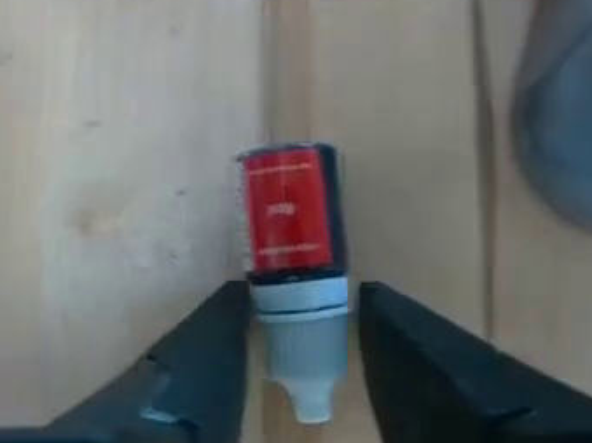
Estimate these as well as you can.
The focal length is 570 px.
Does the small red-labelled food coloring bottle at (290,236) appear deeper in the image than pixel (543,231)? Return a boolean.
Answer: False
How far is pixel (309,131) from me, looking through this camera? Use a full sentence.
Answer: Along the camera's viewing axis, pixel (309,131) is 11.6 centimetres out.
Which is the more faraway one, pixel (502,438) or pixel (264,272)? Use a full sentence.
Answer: Comparing pixel (264,272) and pixel (502,438), the more distant object is pixel (264,272).
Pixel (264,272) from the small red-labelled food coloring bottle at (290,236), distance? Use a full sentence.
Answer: The actual distance between pixel (264,272) and the small red-labelled food coloring bottle at (290,236) is close to 0.8 centimetres.
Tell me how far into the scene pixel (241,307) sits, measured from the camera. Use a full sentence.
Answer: The estimated depth of pixel (241,307) from the camera is 9.5 centimetres.
